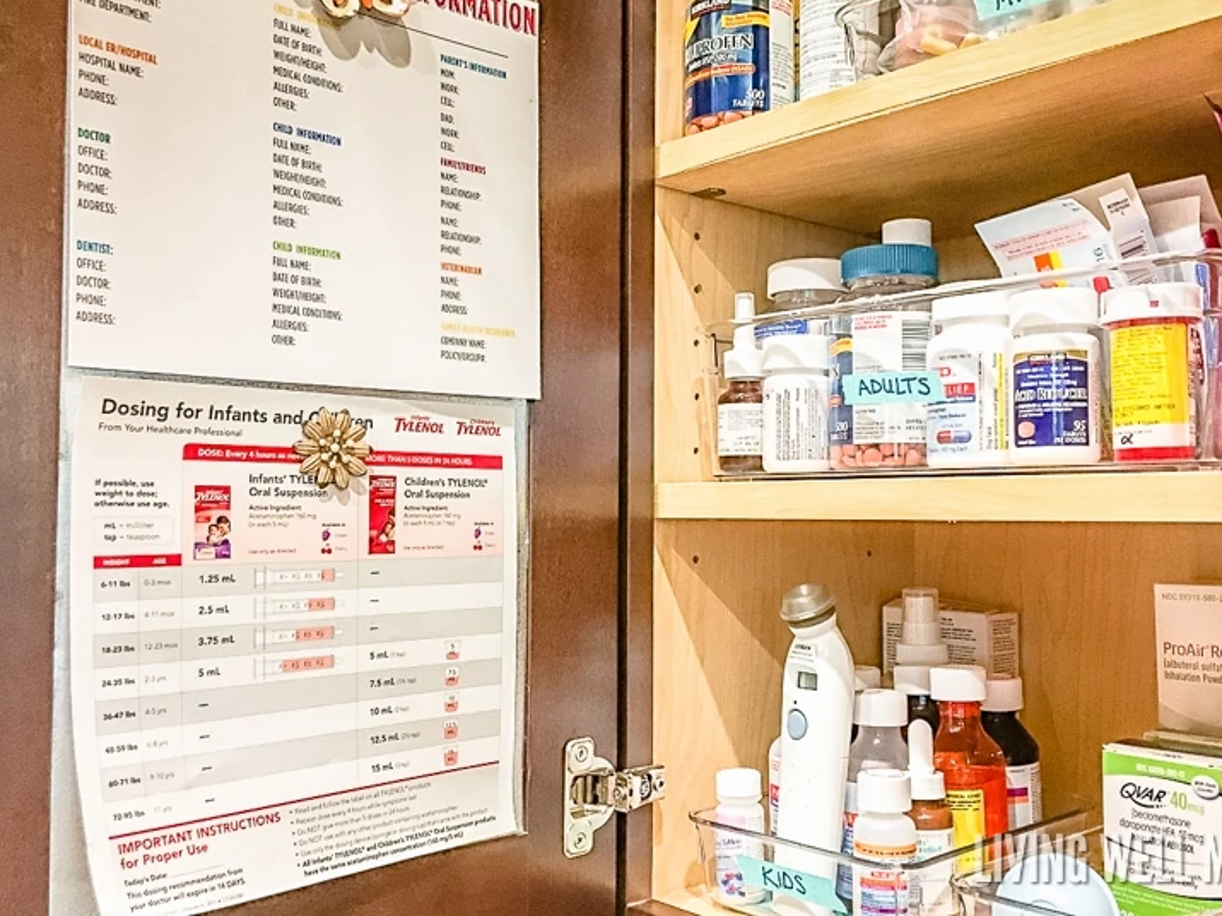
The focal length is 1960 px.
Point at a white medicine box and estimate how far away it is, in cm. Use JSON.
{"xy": [1207, 660], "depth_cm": 105.6}
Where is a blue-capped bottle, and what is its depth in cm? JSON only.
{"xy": [882, 352], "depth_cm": 102.9}
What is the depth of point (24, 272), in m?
0.895
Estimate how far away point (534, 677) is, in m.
1.055
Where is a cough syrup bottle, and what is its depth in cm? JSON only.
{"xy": [968, 757], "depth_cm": 106.4}
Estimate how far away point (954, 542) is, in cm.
124.6
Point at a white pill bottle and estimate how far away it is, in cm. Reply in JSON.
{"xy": [1055, 378], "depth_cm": 94.8}
